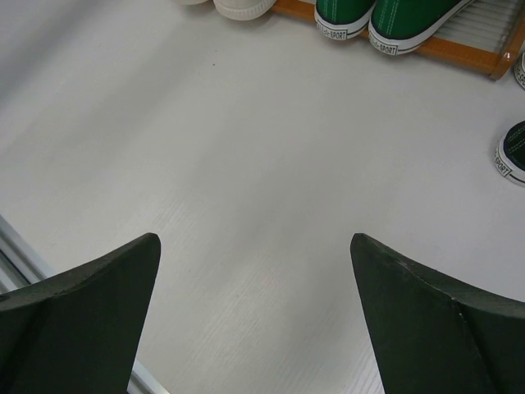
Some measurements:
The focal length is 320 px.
Operator: Should the gripper move right or left so that it ends up closer to the rubber sole at pixel [390, 47]?
Robot: Right.
Operator: Left or right: which way does the white sneaker at pixel [248, 14] travel to reach the rubber sole at pixel [390, 47] in this shot?
Robot: Right.
